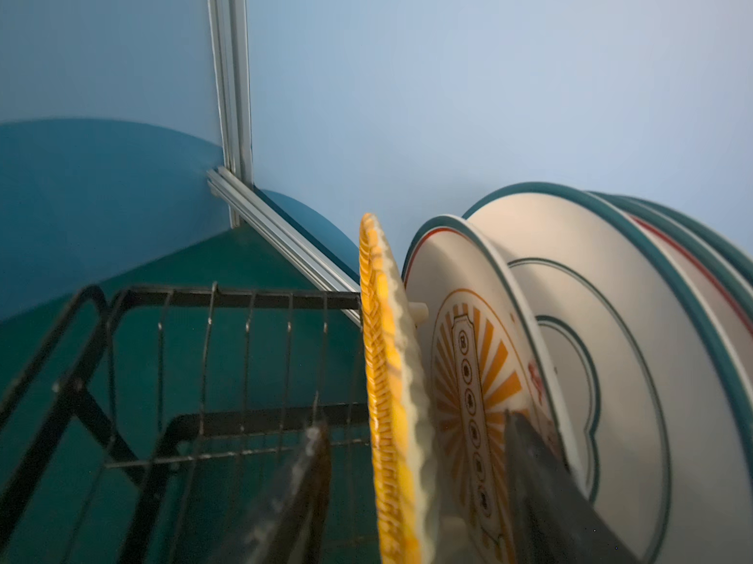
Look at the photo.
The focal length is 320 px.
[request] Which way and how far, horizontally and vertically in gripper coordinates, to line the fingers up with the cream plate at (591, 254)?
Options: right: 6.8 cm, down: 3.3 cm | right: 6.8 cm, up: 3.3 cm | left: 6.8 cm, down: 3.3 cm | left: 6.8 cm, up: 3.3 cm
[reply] right: 6.8 cm, up: 3.3 cm
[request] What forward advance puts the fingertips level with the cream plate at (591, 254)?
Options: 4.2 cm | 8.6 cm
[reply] 4.2 cm
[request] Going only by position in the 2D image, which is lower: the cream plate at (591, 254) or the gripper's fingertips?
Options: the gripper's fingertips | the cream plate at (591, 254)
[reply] the gripper's fingertips
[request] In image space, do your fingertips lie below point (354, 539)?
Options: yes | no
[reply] no
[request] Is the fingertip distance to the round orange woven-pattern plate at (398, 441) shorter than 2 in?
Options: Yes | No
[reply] Yes
